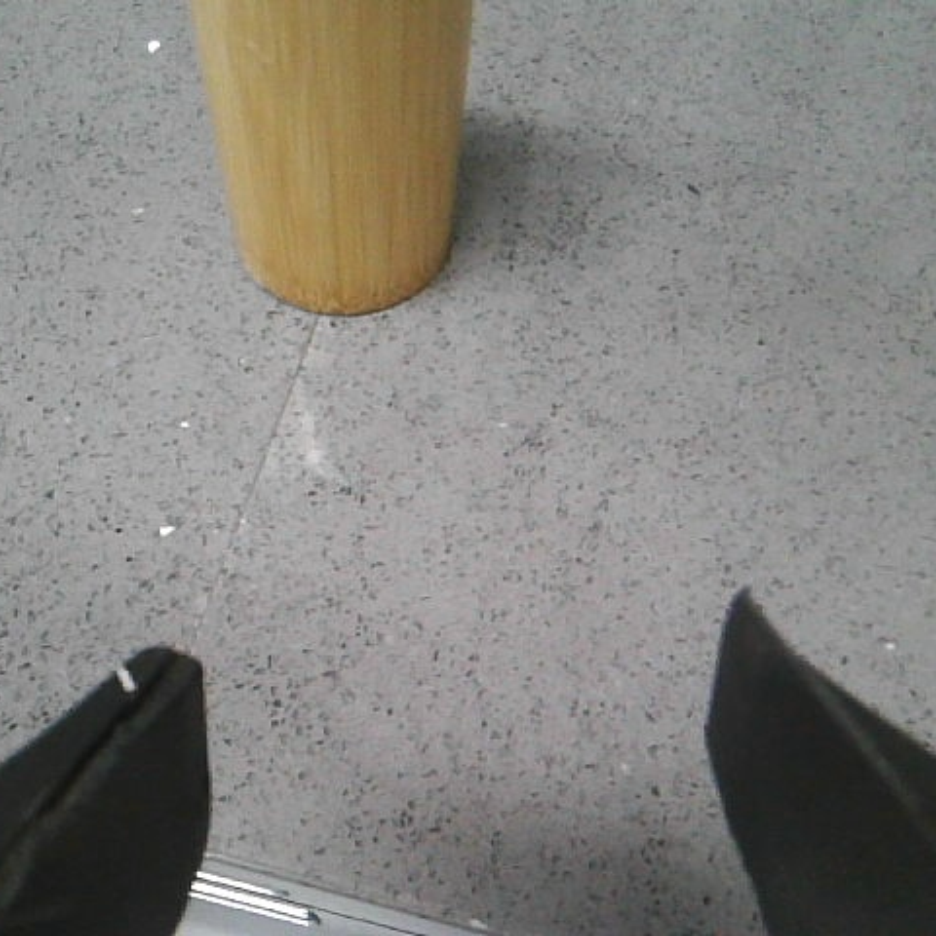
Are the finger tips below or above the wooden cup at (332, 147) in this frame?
below

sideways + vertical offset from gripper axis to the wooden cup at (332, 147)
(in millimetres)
left 34 millimetres; up 54 millimetres

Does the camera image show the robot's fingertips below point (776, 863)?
no

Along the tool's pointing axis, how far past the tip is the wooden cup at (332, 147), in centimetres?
about 19.0 centimetres

